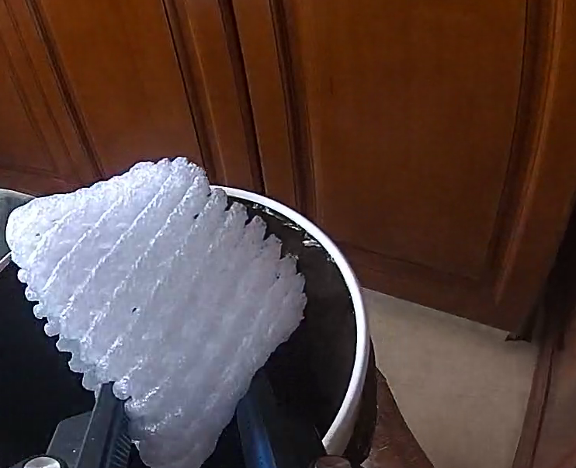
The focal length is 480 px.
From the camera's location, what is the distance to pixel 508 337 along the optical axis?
75.1cm

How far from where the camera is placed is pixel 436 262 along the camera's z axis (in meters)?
0.703

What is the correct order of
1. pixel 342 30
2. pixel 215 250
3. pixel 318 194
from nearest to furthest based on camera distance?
pixel 215 250
pixel 342 30
pixel 318 194

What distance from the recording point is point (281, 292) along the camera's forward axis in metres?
0.121

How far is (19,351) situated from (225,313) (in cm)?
17.6

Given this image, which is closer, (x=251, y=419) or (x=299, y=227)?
(x=251, y=419)

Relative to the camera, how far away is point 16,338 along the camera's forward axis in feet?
0.732

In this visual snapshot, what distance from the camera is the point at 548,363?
65.7cm

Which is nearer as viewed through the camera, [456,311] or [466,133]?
[466,133]

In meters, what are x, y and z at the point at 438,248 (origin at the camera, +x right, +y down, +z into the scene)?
(0.223, 0.020, 0.684)

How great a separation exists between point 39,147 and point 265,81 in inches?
24.26

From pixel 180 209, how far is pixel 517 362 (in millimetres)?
758

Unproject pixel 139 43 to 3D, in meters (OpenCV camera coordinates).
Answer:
(-0.210, -0.289, 0.651)

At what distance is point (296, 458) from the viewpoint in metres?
0.083

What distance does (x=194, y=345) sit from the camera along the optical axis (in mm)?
104

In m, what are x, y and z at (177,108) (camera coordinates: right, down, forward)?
(-0.166, -0.197, 0.712)

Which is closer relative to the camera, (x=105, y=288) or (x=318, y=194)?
(x=105, y=288)

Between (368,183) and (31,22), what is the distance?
0.632 metres

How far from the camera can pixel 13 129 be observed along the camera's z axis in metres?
0.947

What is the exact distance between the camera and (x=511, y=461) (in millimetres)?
601

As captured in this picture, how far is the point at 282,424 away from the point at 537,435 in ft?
2.105

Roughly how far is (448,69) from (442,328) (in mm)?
444

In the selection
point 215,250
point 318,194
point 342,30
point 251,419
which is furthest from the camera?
point 318,194
